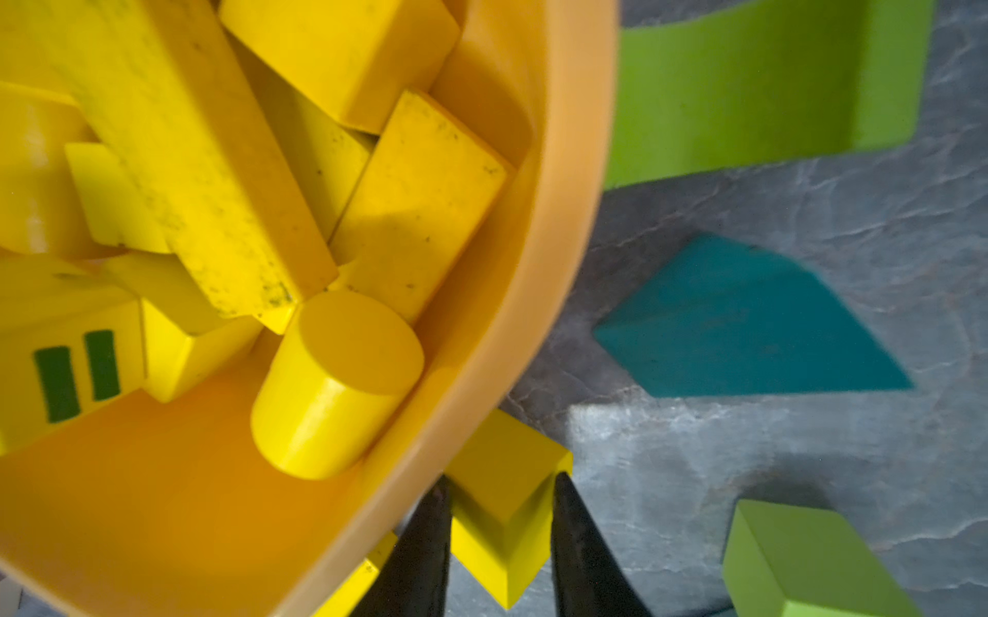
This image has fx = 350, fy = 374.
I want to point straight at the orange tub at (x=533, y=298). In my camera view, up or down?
up

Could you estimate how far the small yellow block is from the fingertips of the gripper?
1.1cm

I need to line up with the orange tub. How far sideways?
0.4cm to the right

